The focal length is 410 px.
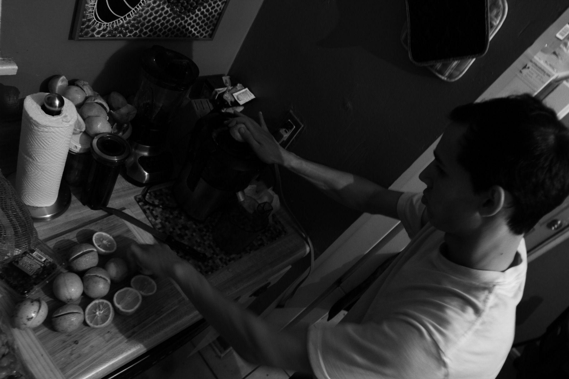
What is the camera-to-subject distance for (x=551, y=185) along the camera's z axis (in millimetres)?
807

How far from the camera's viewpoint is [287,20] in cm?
142

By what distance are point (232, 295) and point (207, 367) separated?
115cm

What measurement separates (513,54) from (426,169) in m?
0.35

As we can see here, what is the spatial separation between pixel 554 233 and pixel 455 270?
5.01 ft

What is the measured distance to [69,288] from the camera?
96 cm

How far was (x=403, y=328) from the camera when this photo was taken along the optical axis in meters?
0.82

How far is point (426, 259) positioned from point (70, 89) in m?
1.06

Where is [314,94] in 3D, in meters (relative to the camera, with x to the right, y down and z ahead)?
(0.10, -0.32, 1.40)

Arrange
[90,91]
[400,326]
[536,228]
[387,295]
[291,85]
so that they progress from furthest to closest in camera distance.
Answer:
1. [536,228]
2. [291,85]
3. [90,91]
4. [387,295]
5. [400,326]

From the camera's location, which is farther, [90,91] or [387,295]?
[90,91]

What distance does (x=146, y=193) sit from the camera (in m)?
1.33

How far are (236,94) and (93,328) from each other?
3.02 feet

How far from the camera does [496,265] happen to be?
90 cm

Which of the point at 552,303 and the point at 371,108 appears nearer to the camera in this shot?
the point at 371,108

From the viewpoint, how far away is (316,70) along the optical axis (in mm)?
1377

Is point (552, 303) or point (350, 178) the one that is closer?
point (350, 178)

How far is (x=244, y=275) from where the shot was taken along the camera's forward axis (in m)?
1.33

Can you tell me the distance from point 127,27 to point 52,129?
47 centimetres

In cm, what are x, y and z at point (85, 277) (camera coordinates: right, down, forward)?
(-48, 21, 100)

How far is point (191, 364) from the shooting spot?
2.18 meters

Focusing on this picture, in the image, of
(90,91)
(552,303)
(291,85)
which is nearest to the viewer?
(90,91)

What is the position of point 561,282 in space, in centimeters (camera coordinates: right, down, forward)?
(170, 57, 254)
